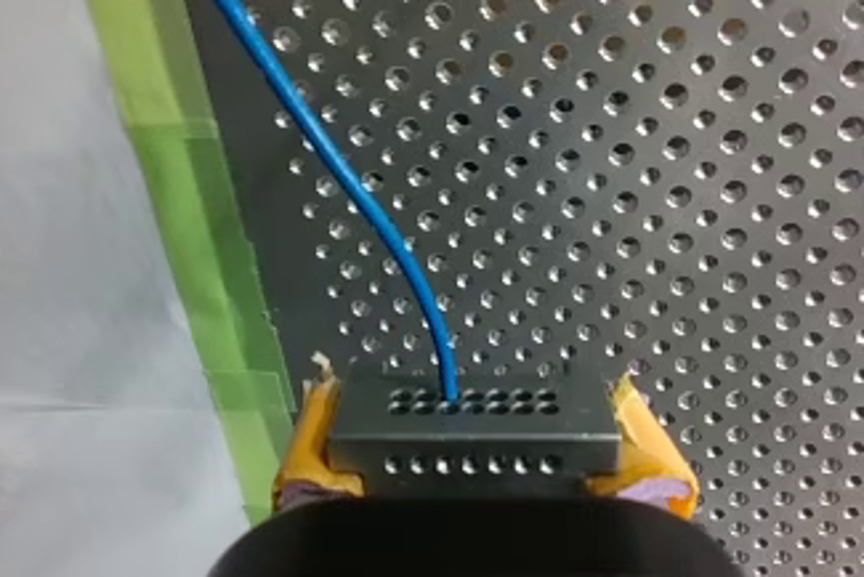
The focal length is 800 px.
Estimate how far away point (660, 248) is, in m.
0.32
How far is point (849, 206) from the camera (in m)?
0.30
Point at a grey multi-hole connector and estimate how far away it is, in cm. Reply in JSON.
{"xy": [517, 442], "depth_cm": 11.2}
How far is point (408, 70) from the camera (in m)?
0.30
